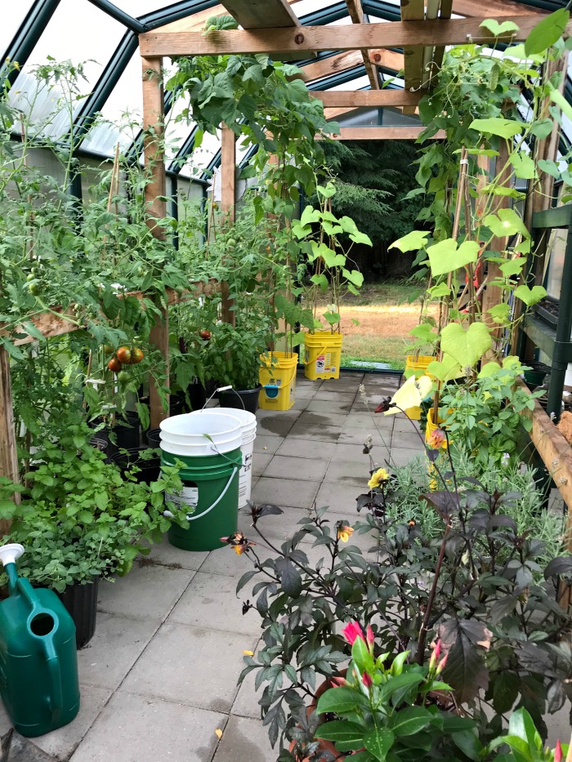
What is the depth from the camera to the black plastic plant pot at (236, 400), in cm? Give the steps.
Opposite edges: (218, 402), (258, 400)
Physical size across the line of sight ≈ 28.2 cm
Apparent size = sqrt((258 - 218)^2 + (402 - 400)^2) = 40 px
Focal length ≈ 610 px
Depth = focal length * physical size / apparent size = 610 * 28.2 / 40 = 430.1 cm
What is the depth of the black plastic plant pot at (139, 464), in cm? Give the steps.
Opposite edges: (112, 460), (160, 460)
Physical size across the line of sight ≈ 23.0 cm
Apparent size = 160 - 112 = 48 px
Depth = focal length * physical size / apparent size = 610 * 23.0 / 48 = 292.3 cm
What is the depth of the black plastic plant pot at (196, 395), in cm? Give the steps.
Opposite edges: (195, 381), (195, 410)
Physical size across the line of sight ≈ 20.0 cm
Apparent size = 410 - 381 = 29 px
Depth = focal length * physical size / apparent size = 610 * 20.0 / 29 = 420.7 cm
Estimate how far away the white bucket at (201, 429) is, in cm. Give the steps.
Opposite edges: (159, 437), (242, 428)
Physical size across the line of sight ≈ 34.2 cm
Apparent size = sqrt((242 - 159)^2 + (437 - 428)^2) = 83 px
Depth = focal length * physical size / apparent size = 610 * 34.2 / 83 = 251.3 cm
